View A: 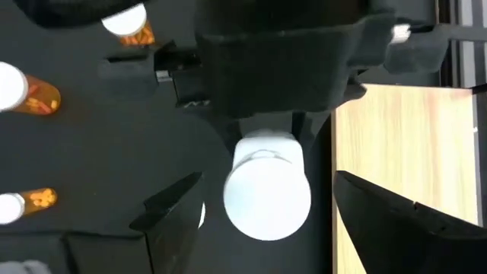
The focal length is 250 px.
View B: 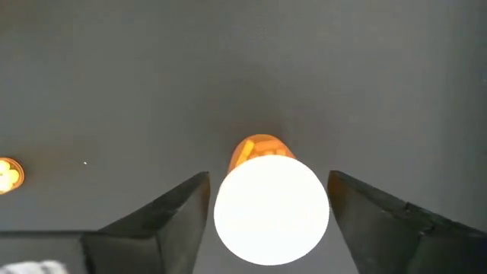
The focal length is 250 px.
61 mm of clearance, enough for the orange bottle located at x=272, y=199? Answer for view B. Yes
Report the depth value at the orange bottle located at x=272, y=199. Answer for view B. Approximately 95 mm
